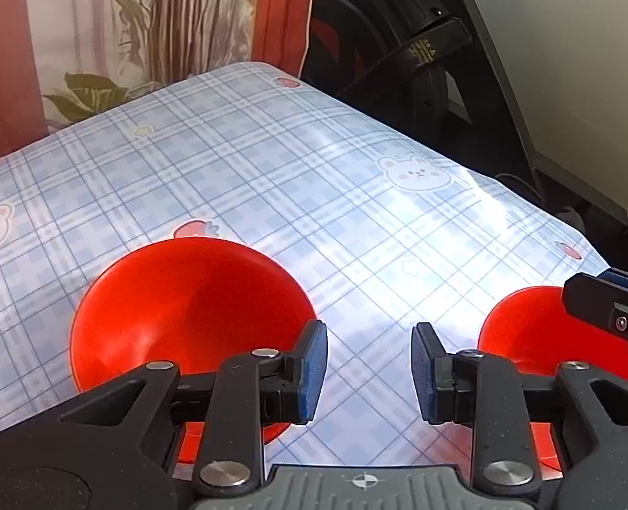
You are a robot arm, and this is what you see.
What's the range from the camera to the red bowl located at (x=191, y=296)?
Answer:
About 26.5 cm.
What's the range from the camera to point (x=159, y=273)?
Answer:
About 25.1 cm.
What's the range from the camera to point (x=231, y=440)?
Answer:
About 7.1 cm.
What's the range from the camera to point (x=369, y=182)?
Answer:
About 37.9 cm.
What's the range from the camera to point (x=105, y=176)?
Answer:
About 35.0 cm.
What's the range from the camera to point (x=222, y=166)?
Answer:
About 37.2 cm.
